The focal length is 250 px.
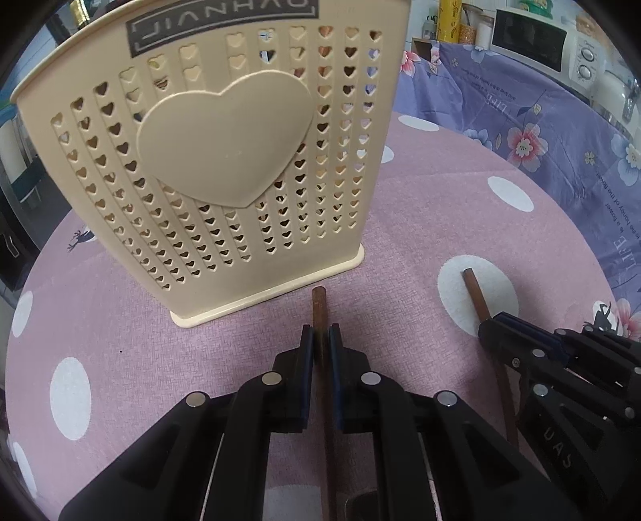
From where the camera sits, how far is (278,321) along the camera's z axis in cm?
13.6

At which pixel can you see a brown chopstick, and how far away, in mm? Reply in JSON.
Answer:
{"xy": [320, 316], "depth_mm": 135}

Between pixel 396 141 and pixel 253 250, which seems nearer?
pixel 253 250

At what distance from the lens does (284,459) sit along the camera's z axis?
0.091 m

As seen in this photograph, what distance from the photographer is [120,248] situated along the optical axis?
0.075m

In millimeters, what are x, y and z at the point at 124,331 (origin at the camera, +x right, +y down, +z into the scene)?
(-138, 44, 127)

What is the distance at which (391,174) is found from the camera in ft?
0.748

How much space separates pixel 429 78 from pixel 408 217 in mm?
613

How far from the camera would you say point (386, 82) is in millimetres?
68

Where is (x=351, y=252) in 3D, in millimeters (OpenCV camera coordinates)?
(18, -10, 150)

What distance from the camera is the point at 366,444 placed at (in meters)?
0.096

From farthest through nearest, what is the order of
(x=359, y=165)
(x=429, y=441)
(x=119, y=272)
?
1. (x=119, y=272)
2. (x=359, y=165)
3. (x=429, y=441)

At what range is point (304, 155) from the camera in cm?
8.3

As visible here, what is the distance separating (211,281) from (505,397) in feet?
0.592

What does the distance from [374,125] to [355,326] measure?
0.102 m

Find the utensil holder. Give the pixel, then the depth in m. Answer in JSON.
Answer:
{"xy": [208, 160], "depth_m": 0.068}

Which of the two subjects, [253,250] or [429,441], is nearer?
[429,441]

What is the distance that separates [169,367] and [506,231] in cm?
29.1

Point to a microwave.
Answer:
(537, 43)

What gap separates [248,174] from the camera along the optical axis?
0.079 m
